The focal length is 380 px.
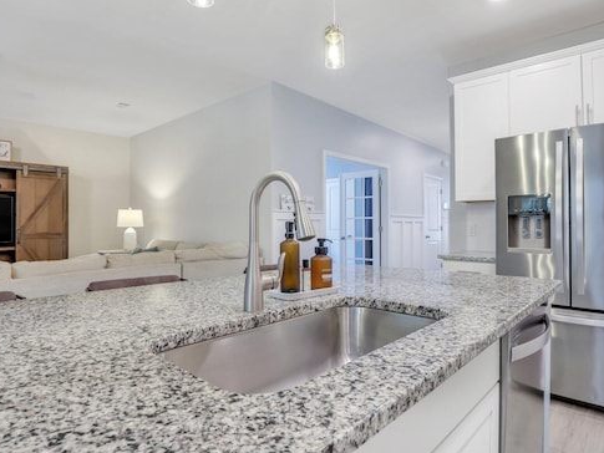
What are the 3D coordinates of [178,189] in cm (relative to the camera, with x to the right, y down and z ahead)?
(-173, -52, 538)

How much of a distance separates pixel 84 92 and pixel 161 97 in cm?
84

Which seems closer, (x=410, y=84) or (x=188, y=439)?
(x=188, y=439)

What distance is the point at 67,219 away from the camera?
19.0ft

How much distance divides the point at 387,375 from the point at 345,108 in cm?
461

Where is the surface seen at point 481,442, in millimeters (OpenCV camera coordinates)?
(418, 503, 891)

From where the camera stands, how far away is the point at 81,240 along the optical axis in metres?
6.11

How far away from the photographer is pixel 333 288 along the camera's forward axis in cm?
127

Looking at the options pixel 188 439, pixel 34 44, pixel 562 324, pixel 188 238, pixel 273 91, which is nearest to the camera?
pixel 188 439

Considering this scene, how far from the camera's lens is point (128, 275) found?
301cm

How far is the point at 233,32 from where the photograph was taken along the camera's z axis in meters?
3.01

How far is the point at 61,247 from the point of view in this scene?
561 centimetres

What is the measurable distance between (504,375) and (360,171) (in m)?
5.12

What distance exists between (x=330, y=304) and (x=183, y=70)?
133 inches

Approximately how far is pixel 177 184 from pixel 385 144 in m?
3.09

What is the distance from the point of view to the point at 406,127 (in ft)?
18.9

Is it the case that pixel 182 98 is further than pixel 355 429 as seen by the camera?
Yes

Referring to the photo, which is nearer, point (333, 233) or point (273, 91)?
point (273, 91)

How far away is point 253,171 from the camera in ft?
13.8

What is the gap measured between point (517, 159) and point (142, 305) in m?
2.46

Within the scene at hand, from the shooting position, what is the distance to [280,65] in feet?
11.8

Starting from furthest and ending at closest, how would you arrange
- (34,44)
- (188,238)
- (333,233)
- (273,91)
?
1. (333,233)
2. (188,238)
3. (273,91)
4. (34,44)

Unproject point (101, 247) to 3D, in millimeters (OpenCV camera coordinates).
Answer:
(-3284, 335, 6297)
